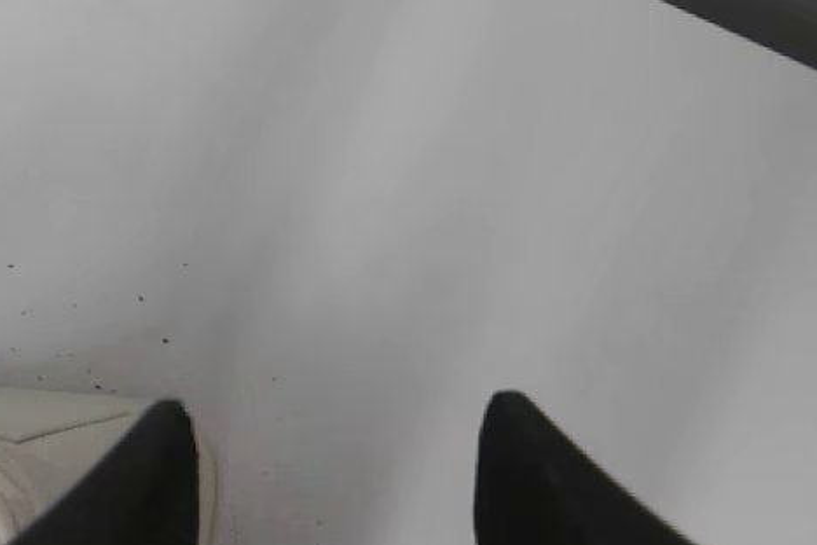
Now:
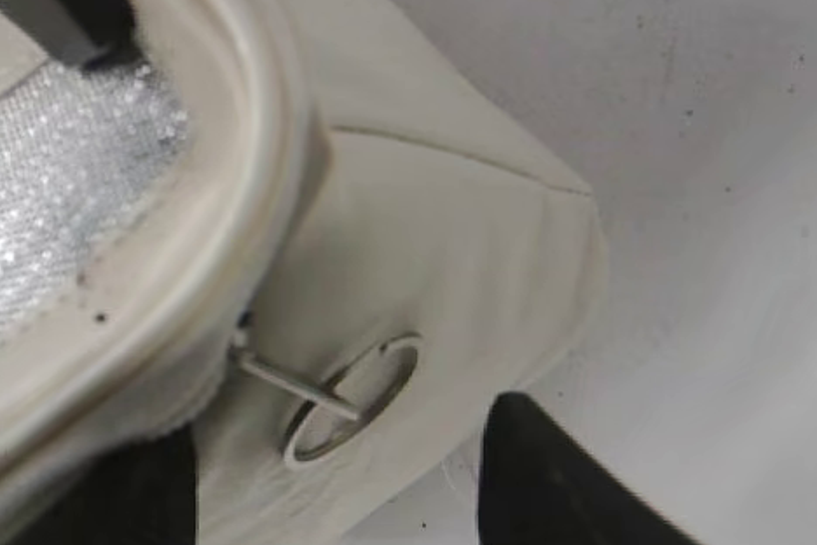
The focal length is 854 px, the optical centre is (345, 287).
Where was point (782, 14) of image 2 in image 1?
[344, 509]
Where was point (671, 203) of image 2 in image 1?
out of view
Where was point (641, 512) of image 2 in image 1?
on the gripper
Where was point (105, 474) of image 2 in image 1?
on the gripper
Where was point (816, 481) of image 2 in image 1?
out of view
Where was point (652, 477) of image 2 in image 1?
out of view
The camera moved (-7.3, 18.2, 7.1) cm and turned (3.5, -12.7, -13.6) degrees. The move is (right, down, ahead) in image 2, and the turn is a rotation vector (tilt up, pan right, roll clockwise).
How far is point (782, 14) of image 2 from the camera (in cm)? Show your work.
Match in image 1: (344, 509)
Lens distortion: small
Without the rotation = (344, 509) rotated by (-3.5, 12.7, 13.6) degrees = (475, 586)
Parallax in y = 586 - 14 = 572 px
Pixels from centre = 586 - 287 = 299 px
Depth = (focal length × move down - pixels from centre × move ahead) / parallax = (854 × 18.2 - 299 × 7.1) / 572 = (15542.8 - 2122.9) / 572 = 13419.9 / 572 = 23.5 cm
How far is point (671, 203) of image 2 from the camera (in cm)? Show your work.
Match in image 1: out of view, so can't triangulate
Depth ≈ 23.6 cm
